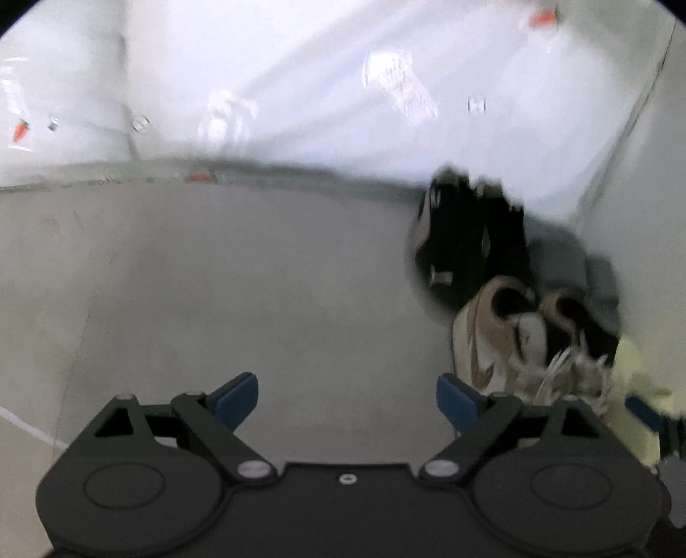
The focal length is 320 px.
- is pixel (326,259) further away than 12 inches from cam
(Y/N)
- Y
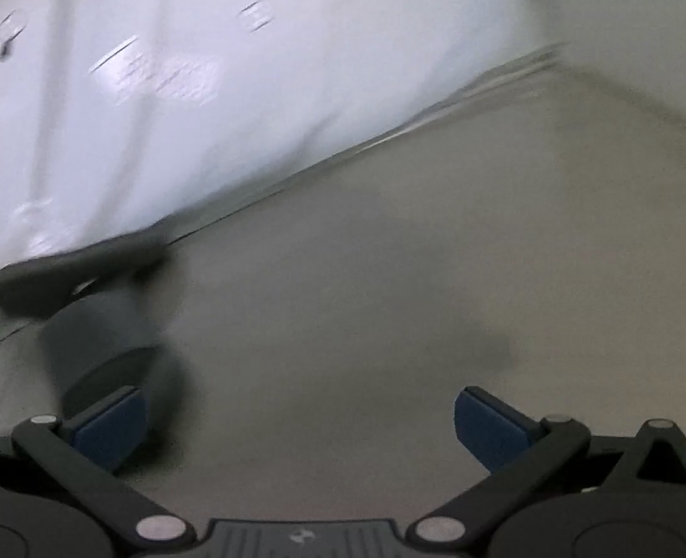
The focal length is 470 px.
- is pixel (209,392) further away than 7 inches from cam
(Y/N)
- Y
